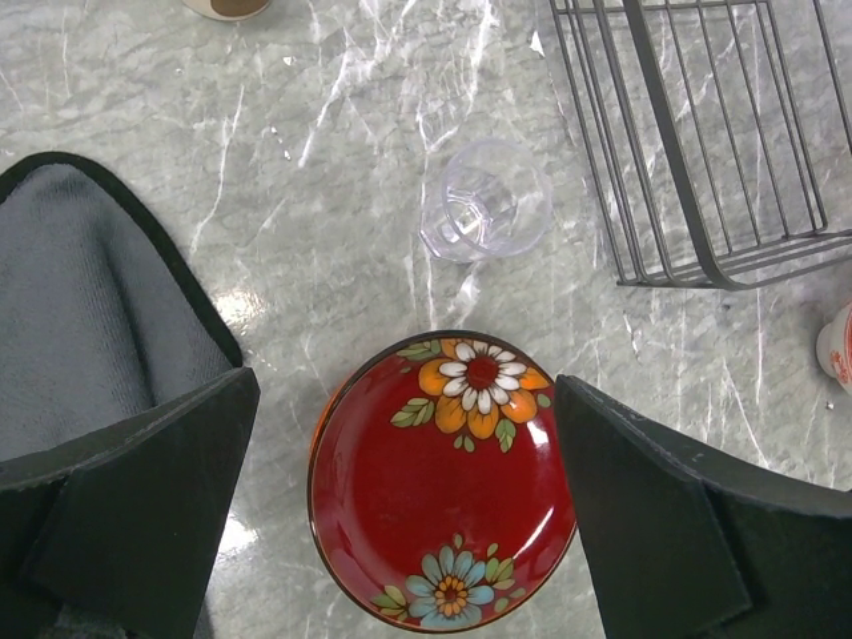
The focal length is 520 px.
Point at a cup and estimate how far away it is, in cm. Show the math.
Location: (489, 207)
Edge pixels: (485, 140), (485, 258)
Span in pixels = 258 - 140 = 118 px
Real span ≈ 8.2 cm
Distance = focal length · real span / span in pixels = 520 · 8.2 / 118 = 36.1 cm
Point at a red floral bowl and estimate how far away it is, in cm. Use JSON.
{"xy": [442, 509], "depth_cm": 29.3}
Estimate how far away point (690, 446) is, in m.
0.09
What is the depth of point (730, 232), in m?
0.42
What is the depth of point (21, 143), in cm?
27.4
